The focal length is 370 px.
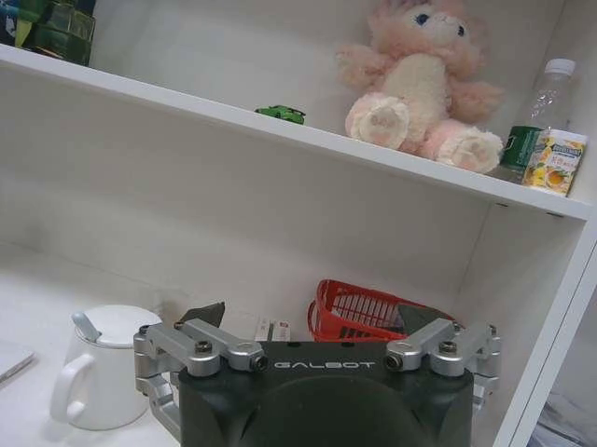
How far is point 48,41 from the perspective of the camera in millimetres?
532

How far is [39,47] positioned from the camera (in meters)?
0.537

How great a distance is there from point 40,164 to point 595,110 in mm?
892

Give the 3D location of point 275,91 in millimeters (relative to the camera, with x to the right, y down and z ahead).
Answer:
(-32, -237, 638)

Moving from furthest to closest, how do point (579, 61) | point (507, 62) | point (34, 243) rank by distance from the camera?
point (34, 243)
point (507, 62)
point (579, 61)

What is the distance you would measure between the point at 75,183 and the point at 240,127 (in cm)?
43.3

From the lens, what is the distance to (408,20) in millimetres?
522

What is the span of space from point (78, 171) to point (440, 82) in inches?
25.61

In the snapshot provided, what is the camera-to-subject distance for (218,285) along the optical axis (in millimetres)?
704

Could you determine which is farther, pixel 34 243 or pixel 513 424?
pixel 34 243

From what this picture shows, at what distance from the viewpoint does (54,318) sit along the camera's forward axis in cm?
52.1

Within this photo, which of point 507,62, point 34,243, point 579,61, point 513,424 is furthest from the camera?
point 34,243

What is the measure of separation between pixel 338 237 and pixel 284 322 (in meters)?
0.183

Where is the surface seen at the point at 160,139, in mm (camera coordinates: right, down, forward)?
(-244, -161, 668)

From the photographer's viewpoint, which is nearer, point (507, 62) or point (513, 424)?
point (513, 424)

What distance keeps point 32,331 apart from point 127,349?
0.230 m

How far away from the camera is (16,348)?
422 mm

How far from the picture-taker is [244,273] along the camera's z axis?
0.695 m

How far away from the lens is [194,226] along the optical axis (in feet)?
2.260

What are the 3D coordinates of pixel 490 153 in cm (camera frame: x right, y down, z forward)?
(23.7, -8.9, 43.8)

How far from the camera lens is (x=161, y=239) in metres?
0.699

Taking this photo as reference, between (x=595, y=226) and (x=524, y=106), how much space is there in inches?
7.48

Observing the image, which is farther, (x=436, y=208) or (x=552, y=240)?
(x=436, y=208)
